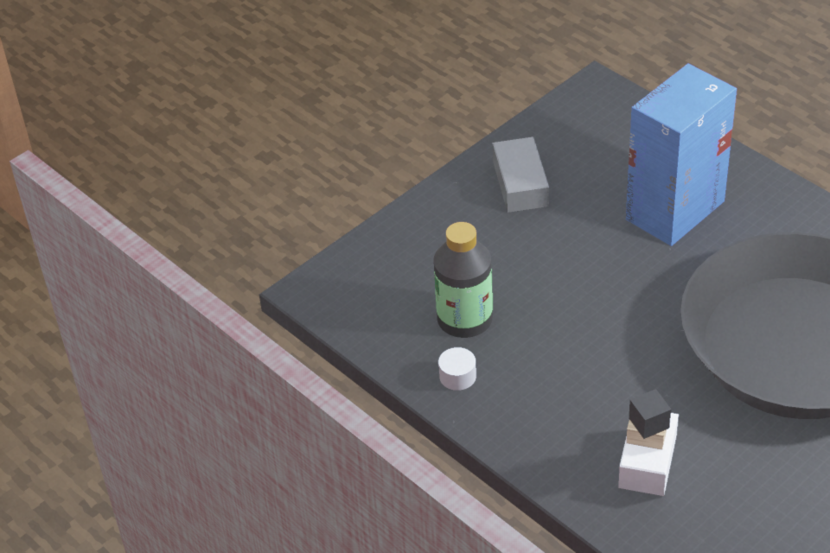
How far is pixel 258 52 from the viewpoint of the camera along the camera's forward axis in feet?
11.887

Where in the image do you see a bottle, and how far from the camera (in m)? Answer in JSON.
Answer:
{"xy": [462, 282], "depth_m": 1.702}

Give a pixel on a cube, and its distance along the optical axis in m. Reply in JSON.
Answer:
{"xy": [649, 414], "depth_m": 1.568}

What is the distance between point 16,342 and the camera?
10.068 ft

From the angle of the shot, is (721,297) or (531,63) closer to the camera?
(721,297)

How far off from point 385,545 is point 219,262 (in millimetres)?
1910

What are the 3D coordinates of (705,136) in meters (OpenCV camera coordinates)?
(0.301, -0.145, 1.767)

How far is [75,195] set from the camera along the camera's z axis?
1447 millimetres

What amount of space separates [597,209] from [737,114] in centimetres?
160.4

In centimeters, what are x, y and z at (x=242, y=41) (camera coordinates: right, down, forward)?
(-37.0, -50.6, 365.3)

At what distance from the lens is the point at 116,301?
4.838ft

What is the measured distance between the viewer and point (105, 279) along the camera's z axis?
1466 mm

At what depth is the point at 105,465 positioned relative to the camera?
5.824ft

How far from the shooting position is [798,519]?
158.0 centimetres

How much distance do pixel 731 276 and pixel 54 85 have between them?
2145 millimetres

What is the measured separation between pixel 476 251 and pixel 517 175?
8.22 inches

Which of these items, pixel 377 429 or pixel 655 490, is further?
pixel 655 490

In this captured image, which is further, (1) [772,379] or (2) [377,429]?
(1) [772,379]

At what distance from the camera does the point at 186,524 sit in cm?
167.8
